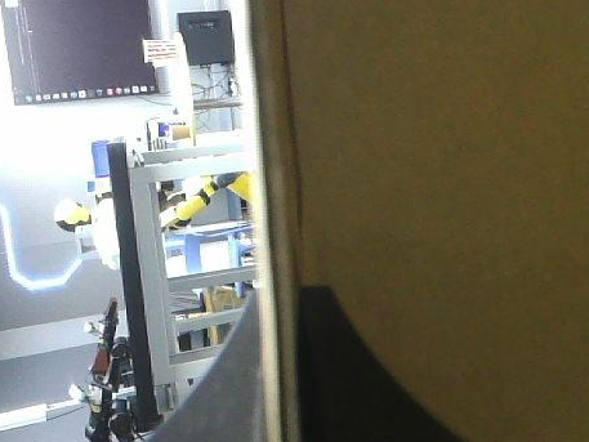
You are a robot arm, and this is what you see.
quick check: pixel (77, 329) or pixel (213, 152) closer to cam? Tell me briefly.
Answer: I'd say pixel (213, 152).
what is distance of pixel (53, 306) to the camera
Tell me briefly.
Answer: Close to 560 centimetres.
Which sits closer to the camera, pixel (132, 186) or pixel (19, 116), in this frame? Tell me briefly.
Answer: Should be pixel (132, 186).
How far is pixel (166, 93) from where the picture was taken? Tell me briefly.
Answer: Approximately 520 centimetres.
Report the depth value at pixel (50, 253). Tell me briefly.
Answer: It's about 545 centimetres away.
